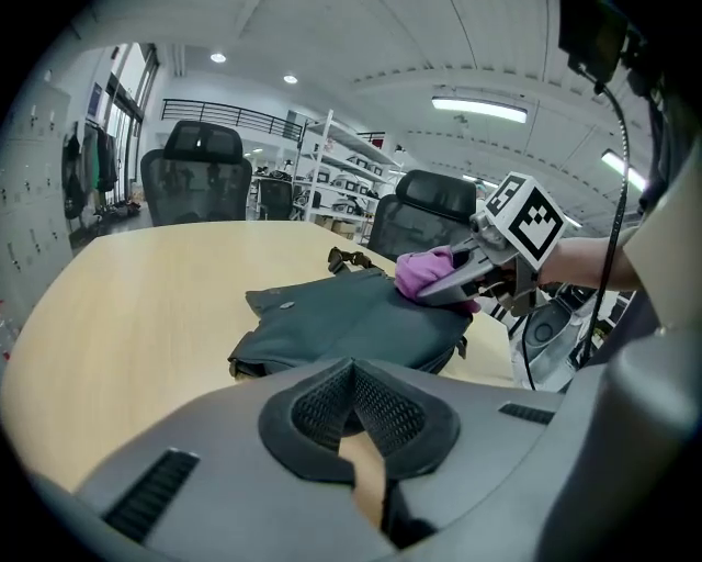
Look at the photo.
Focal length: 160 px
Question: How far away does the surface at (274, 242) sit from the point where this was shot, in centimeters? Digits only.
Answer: 51.3

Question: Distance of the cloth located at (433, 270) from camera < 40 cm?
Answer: Yes.

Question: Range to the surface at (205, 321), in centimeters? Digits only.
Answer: 18.8

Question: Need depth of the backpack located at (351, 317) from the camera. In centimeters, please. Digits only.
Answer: 18.0

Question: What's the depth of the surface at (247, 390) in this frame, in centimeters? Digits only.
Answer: 6.4

